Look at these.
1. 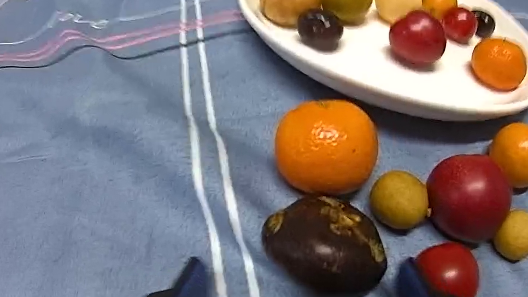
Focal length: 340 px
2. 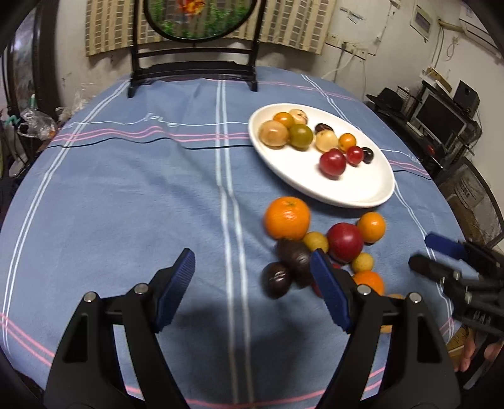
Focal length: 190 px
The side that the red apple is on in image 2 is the right.
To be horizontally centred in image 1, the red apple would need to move left.
